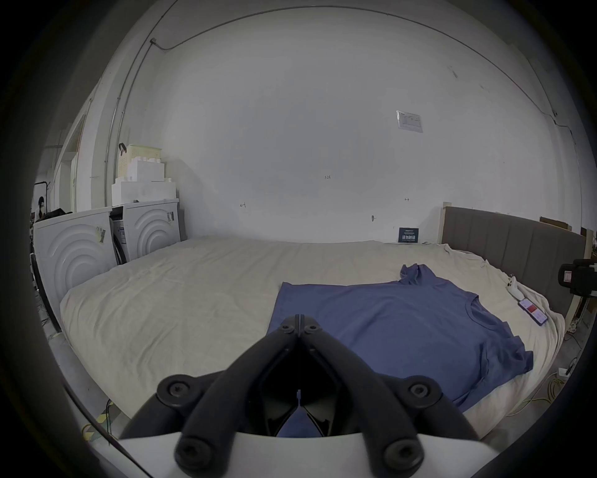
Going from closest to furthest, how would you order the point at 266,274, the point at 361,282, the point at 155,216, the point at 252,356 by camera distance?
the point at 252,356
the point at 361,282
the point at 266,274
the point at 155,216

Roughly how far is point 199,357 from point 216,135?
1543 millimetres

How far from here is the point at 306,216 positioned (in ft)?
4.184

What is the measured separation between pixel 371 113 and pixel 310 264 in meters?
1.193

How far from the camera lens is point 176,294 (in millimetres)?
478

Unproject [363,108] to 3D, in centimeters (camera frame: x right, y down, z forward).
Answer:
(48.5, -98.7, 103.4)

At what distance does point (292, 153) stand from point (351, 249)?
789mm

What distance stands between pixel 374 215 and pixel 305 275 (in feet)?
2.667

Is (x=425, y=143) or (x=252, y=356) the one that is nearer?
(x=252, y=356)

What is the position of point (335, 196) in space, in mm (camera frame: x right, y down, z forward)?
(259, -306, 1217)

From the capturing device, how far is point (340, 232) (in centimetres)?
126.7

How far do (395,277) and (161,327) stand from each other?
792 millimetres

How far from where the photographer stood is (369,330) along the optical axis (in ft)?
1.189

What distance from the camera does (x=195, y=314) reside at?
400 mm

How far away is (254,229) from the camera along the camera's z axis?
1347 millimetres

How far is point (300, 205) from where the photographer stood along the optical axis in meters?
1.264

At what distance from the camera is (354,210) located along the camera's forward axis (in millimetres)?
1220

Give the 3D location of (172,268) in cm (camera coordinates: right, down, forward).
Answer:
(-58.4, 13.4, 66.8)

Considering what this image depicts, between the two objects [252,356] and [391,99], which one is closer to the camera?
[252,356]

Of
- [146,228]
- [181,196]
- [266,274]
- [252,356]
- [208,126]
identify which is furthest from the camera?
[181,196]

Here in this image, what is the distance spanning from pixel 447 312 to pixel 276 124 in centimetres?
146.3

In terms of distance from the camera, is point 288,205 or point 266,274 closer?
point 266,274

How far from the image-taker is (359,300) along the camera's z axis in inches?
19.23
